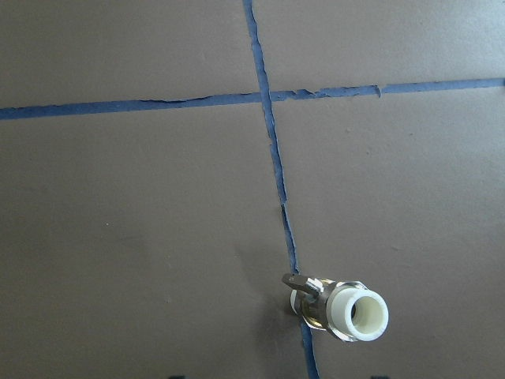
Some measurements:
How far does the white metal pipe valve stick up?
approx. 9.7 centimeters
